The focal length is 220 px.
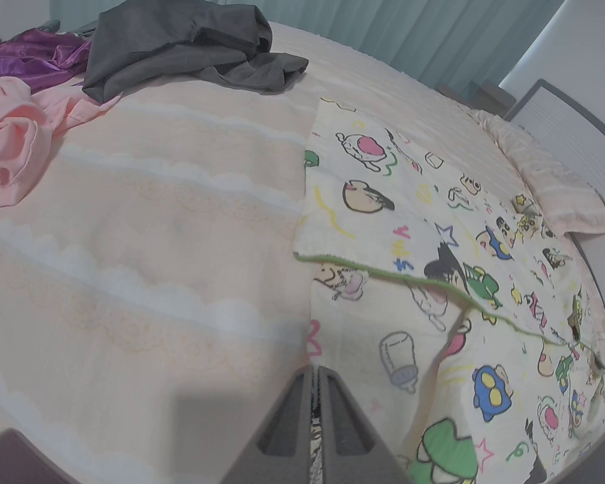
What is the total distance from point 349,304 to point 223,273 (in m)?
0.07

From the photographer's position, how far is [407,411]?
0.08m

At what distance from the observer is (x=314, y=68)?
0.34m

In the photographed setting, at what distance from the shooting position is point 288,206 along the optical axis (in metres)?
0.14

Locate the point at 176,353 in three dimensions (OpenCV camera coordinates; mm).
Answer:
(-53, 46, 78)

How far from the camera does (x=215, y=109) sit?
0.596ft

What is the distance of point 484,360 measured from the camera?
4.39 inches

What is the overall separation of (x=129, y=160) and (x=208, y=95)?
12.0cm

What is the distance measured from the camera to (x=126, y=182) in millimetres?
116

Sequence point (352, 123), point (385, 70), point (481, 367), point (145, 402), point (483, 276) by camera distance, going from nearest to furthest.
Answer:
point (145, 402) → point (481, 367) → point (483, 276) → point (352, 123) → point (385, 70)

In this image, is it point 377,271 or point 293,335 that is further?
point 377,271

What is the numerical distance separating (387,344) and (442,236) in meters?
0.11

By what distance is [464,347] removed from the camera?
0.11 metres

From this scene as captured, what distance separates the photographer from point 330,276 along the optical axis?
117mm

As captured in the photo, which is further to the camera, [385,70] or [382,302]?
[385,70]

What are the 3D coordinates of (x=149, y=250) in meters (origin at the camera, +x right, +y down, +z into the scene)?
(-0.077, 0.003, 0.098)

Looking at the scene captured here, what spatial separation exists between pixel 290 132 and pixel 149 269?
0.16m

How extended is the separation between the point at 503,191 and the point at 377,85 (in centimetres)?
35.1

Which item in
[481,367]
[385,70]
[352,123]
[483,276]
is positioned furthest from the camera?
[385,70]

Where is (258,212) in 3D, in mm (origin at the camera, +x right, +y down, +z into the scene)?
(-26, -18, 128)

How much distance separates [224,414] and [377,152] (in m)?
0.21

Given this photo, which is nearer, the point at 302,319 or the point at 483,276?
the point at 302,319

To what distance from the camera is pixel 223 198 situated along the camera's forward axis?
127 mm
